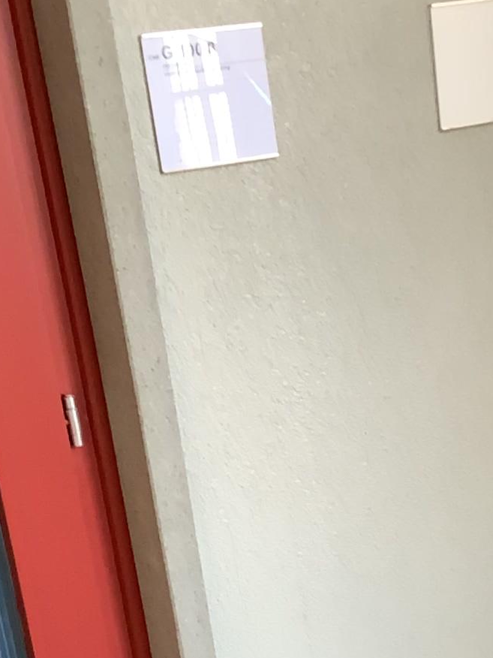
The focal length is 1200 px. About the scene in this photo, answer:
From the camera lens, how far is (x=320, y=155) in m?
2.13

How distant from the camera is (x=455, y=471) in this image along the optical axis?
91.1 inches

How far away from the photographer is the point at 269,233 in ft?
6.92

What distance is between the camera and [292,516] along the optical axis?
2.19 metres

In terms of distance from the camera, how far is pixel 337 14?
2.11 metres

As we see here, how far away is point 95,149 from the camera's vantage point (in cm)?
196

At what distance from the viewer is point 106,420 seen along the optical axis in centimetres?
207

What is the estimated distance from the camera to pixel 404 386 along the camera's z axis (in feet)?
7.38

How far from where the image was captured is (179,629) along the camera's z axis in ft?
6.92
